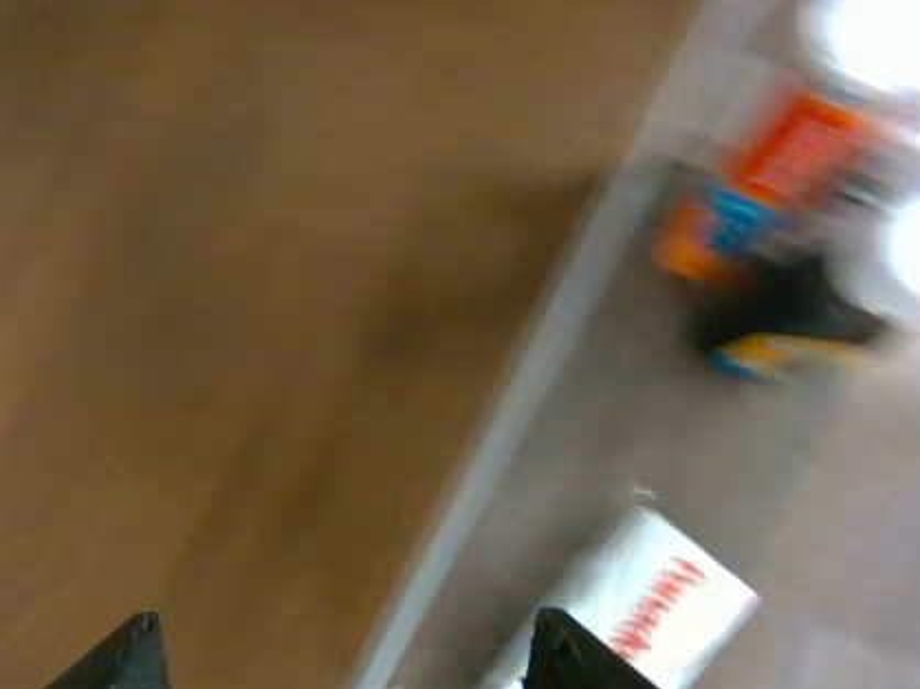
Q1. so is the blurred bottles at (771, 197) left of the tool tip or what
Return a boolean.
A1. false

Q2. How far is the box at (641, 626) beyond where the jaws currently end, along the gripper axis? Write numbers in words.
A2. thirteen centimetres

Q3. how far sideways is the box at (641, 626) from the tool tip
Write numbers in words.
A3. right eleven centimetres

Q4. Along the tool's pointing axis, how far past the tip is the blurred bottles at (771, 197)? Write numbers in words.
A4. seventeen centimetres

